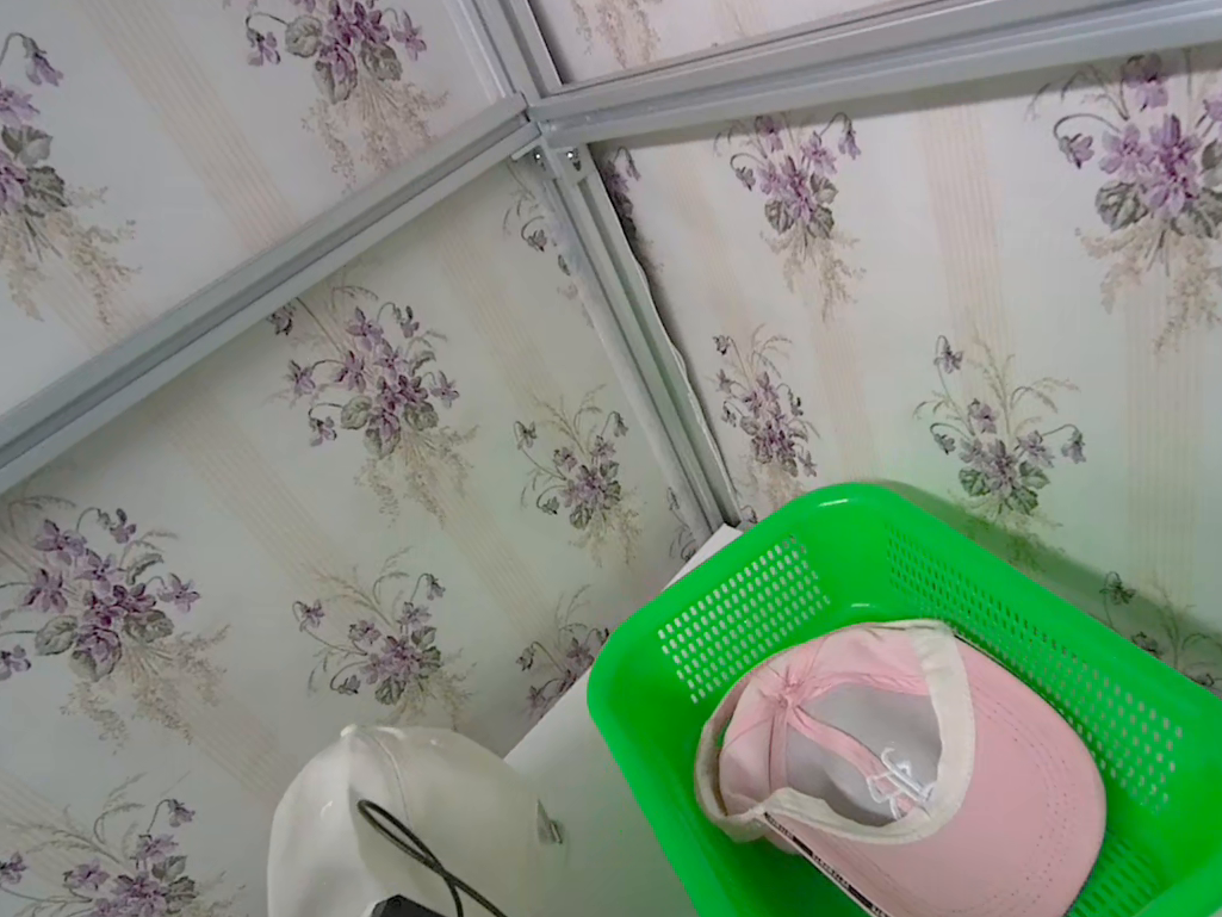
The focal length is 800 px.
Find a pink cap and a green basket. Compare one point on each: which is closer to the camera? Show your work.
Pink cap: pixel (941, 793), depth ≈ 50.1 cm
Green basket: pixel (631, 706), depth ≈ 58.1 cm
Depths: 50.1 < 58.1
Closer: pink cap
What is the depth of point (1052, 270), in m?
0.447
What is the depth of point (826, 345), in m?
0.609
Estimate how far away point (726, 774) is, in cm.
54.5
